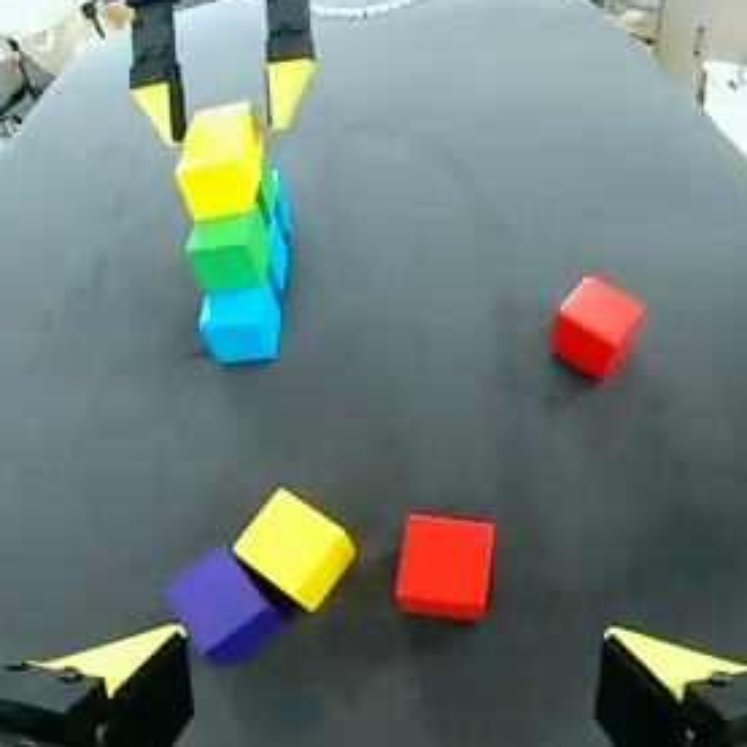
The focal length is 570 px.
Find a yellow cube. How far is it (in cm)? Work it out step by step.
Position in the image: (297, 551)
Edges: (270, 584), (319, 516)
Size in the image = sqrt((319 - 270)**2 + (584 - 516)**2) = 84 px
Real size ~ 3.0 cm
Depth = focal length * real size / size in the image = 570 * 3.0 / 84 = 20.4 cm
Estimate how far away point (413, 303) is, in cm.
28.3
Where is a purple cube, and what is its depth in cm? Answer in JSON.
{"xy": [214, 594], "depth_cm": 18.9}
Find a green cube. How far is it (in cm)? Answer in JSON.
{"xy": [225, 249], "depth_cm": 23.6}
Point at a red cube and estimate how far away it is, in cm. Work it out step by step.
Position in the image: (449, 554)
Edges: (399, 562), (490, 573)
Size in the image = sqrt((490 - 399)**2 + (573 - 562)**2) = 92 px
Real size ~ 3.1 cm
Depth = focal length * real size / size in the image = 570 * 3.1 / 92 = 19.2 cm
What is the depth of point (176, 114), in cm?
24.3
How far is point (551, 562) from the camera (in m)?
0.213
